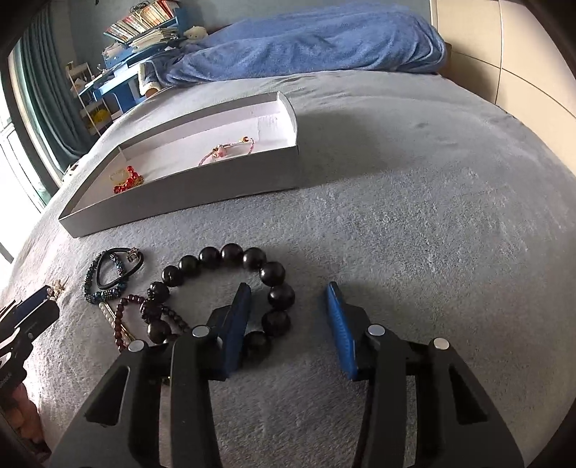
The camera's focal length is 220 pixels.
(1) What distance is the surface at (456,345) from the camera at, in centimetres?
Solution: 7.8 centimetres
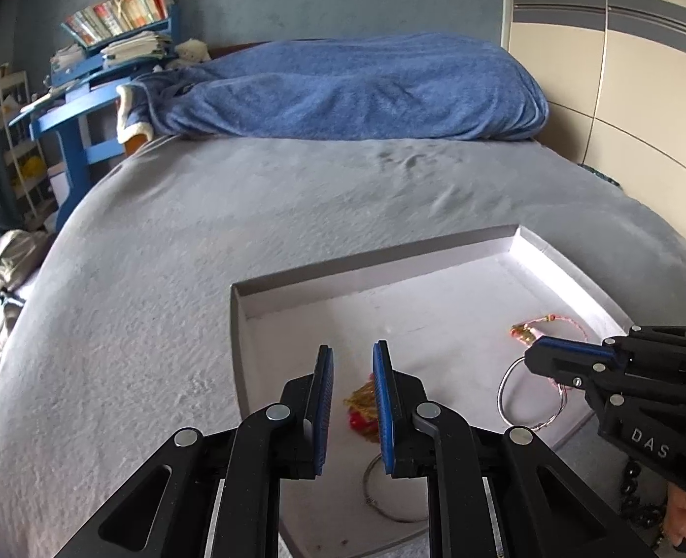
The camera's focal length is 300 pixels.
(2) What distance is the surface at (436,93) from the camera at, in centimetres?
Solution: 77.8 centimetres
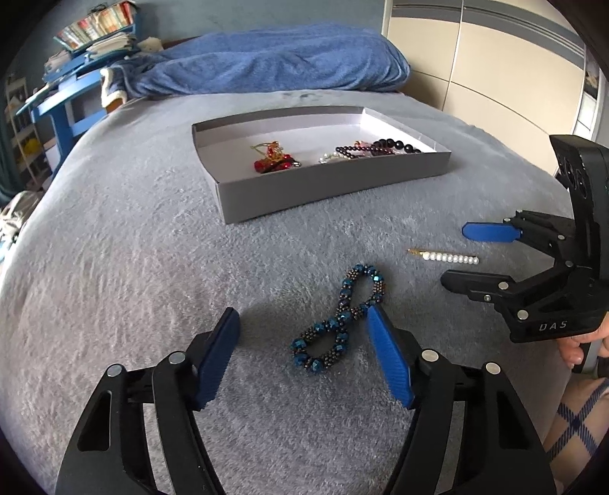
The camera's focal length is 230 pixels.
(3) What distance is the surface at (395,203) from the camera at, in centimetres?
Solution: 20.3 centimetres
